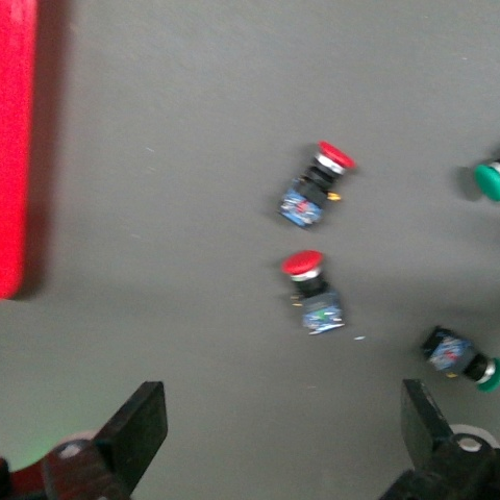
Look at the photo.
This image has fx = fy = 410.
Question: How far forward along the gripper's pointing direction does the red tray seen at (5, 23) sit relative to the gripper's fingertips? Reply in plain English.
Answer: 20.2 cm or so.

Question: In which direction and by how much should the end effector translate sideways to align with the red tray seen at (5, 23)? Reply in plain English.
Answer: 25.1 cm to the left, more or less.

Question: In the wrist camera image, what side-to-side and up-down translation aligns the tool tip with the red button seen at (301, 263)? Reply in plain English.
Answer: 0.1 cm to the right and 3.5 cm up, then it's aligned.

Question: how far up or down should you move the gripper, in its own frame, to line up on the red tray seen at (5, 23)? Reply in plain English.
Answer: Looks like 24.4 cm up.

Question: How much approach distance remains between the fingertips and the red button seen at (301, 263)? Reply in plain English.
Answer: 22.0 cm along the approach axis.

